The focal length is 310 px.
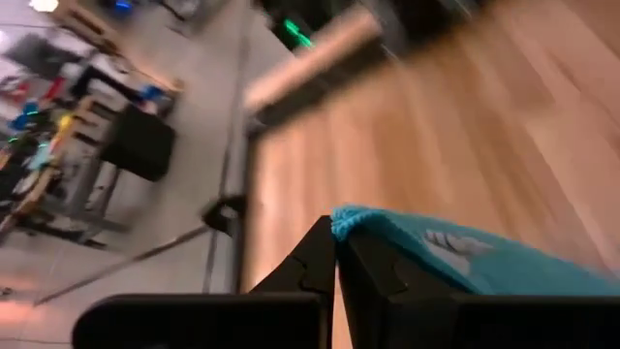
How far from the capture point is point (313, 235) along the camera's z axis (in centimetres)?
8.7

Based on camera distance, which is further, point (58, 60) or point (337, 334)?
point (58, 60)

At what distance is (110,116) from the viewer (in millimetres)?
3375

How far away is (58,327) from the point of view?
302.8cm

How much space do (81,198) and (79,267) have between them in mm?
1064

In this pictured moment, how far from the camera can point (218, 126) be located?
2802 millimetres

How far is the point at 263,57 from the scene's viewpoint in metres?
2.817

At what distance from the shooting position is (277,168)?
0.544 meters

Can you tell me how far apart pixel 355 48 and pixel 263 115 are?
214 millimetres

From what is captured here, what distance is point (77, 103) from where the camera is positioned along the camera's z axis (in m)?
3.116

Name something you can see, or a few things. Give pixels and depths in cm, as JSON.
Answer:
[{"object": "pale wooden table", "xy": [436, 145], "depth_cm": 36.7}]

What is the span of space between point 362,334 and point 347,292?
0.046ft

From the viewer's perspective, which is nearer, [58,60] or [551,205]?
[551,205]

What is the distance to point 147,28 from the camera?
16.695ft

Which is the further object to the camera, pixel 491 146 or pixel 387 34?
pixel 387 34

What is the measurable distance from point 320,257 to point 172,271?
97.14 inches

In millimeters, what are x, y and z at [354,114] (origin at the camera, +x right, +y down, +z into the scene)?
(64, -95, 480)

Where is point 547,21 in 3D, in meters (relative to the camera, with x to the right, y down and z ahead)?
(0.264, -0.173, 0.347)
